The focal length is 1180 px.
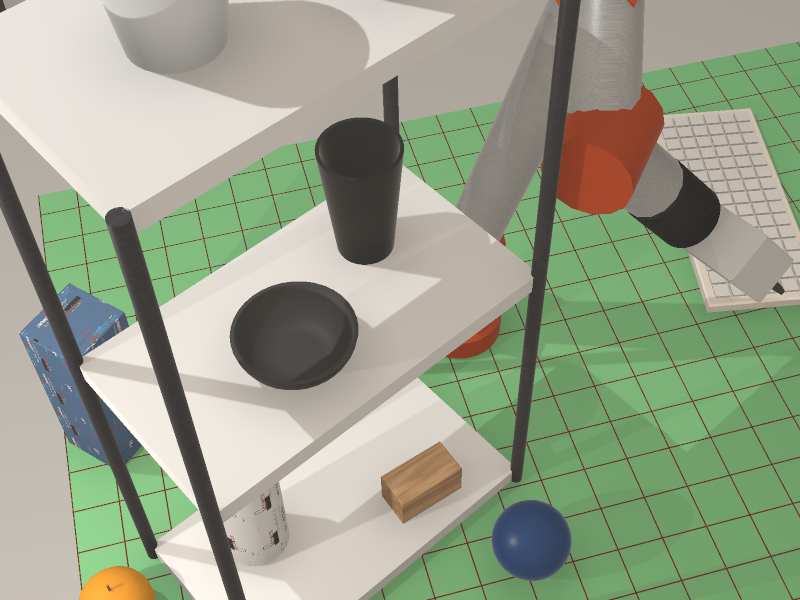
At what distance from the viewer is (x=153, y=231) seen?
54.52 inches

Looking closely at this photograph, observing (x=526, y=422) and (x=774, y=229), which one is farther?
(x=774, y=229)

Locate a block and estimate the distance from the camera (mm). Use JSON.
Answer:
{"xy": [421, 482], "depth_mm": 1109}

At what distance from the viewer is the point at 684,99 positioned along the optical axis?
4.937 ft

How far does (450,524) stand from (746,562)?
0.921 ft

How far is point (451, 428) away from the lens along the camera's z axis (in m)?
1.190

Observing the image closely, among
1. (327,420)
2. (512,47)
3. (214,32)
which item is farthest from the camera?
(512,47)

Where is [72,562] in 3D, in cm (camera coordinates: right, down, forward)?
(-51.0, 40.9, 183.9)

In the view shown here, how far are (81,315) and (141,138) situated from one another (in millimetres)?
514

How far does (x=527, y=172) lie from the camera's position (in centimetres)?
103.9

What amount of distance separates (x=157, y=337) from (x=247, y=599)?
52.3cm

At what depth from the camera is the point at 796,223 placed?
53.35 inches

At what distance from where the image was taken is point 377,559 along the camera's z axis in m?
1.104

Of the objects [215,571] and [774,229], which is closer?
[215,571]

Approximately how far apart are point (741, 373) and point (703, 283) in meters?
0.115

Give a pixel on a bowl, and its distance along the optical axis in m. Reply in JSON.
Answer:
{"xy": [294, 335], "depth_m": 0.885}

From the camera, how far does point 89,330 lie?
3.478 feet

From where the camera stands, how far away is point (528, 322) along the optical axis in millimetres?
965

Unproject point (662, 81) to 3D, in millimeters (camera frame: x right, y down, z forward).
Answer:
(339, -282, 1526)
